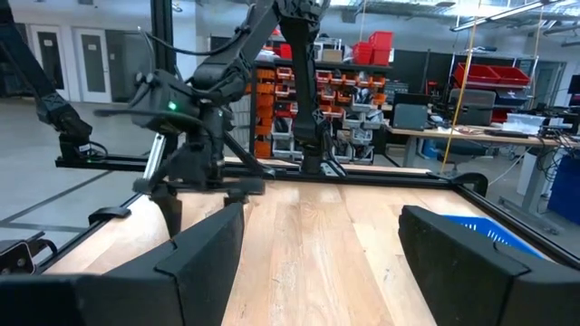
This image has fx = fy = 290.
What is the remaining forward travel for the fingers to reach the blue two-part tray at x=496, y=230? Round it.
11 inches

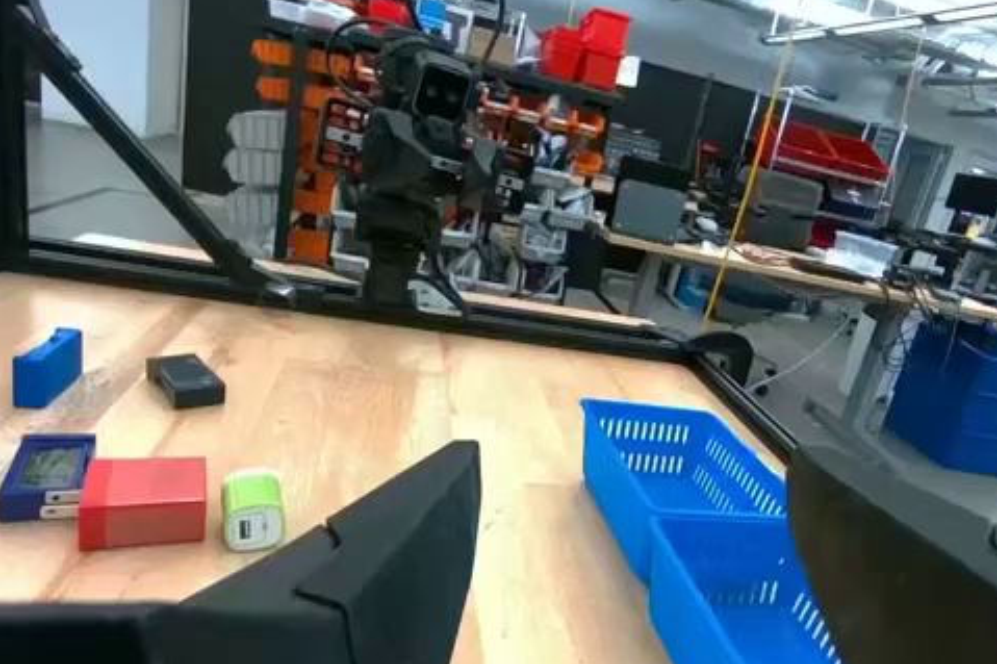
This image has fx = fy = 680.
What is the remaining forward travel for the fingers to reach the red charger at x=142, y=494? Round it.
8 inches

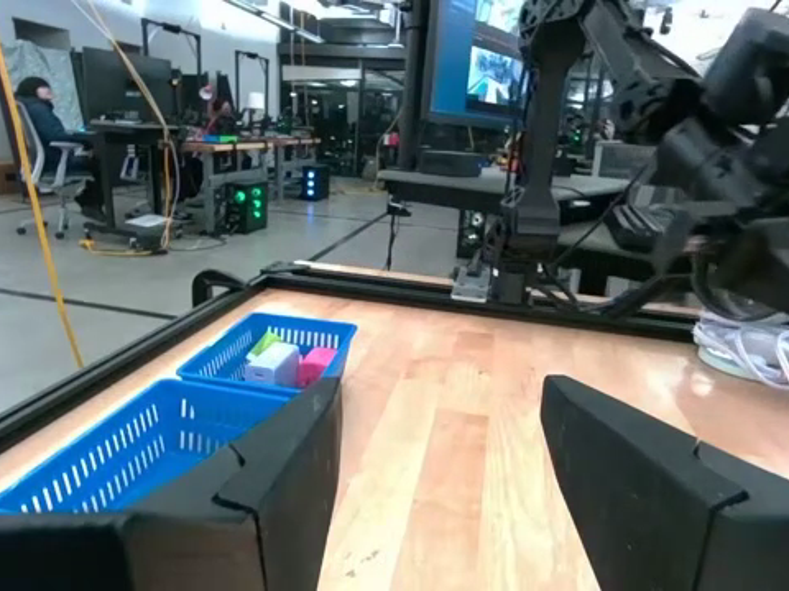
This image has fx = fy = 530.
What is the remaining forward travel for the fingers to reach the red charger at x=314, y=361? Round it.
15 inches

